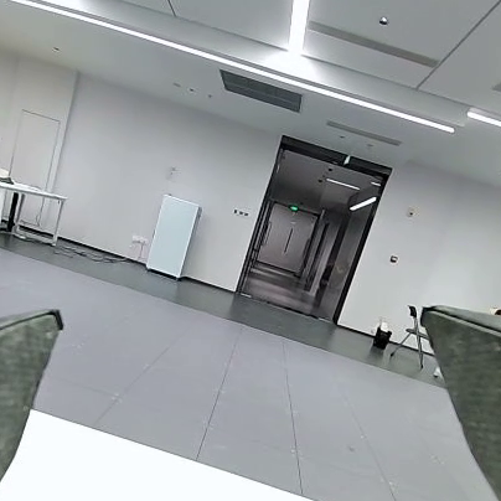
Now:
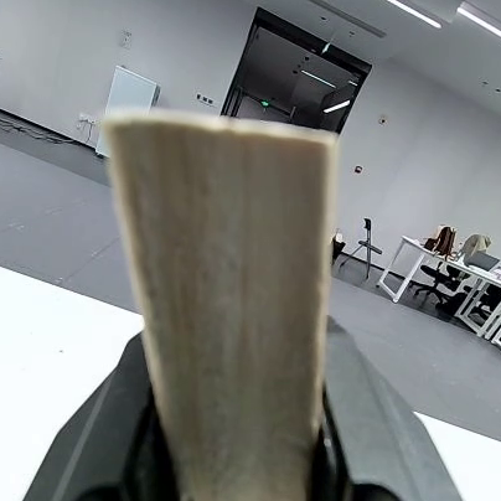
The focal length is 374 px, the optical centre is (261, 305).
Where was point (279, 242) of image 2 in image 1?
moved
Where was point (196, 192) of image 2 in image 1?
moved
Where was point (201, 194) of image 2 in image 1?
moved
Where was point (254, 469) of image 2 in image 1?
out of view
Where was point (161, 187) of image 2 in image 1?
moved
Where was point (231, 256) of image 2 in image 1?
moved
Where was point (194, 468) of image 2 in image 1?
out of view
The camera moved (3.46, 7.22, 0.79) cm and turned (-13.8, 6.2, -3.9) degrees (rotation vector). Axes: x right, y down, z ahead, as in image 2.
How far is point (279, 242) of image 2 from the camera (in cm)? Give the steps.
Match in image 1: it moved, so can't triangulate
Depth: about 5.1 cm
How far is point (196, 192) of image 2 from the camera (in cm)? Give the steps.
Match in image 1: it moved, so can't triangulate
Depth: about 4.8 cm
